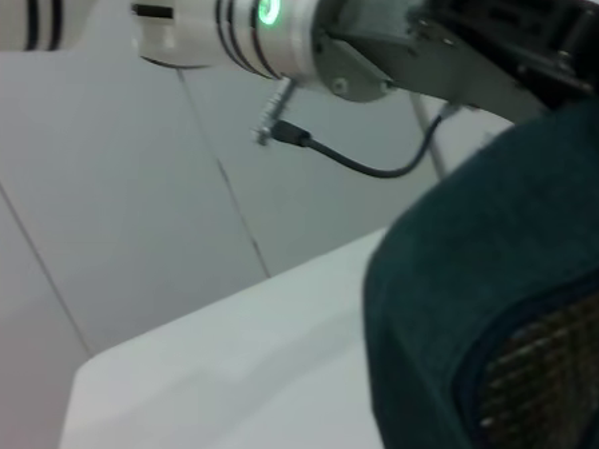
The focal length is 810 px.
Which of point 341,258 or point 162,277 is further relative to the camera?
point 162,277

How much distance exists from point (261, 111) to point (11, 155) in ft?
1.354

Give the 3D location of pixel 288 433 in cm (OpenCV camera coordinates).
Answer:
(-0.7, 12.7, 48.8)

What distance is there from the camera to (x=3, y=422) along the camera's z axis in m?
1.452

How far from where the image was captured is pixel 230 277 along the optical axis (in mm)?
1423

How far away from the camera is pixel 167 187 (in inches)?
54.08

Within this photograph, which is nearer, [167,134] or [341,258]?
[341,258]

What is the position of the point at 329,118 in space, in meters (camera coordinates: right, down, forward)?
(0.051, -0.179, 1.362)

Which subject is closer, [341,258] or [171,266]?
[341,258]

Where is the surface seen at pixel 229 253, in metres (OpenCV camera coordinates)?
(-0.122, 0.050, 1.410)

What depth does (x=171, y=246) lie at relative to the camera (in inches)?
55.10

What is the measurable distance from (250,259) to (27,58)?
1.600 ft

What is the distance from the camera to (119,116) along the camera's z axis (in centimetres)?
133.9

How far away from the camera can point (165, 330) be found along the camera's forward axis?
71.5cm

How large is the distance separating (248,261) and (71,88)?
1.335ft

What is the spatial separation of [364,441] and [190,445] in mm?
126

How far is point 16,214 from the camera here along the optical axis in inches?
53.55

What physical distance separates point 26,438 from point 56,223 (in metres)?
0.403

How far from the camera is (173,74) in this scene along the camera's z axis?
4.353 feet

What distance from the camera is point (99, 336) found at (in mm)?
1428

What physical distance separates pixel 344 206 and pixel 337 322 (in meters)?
0.806
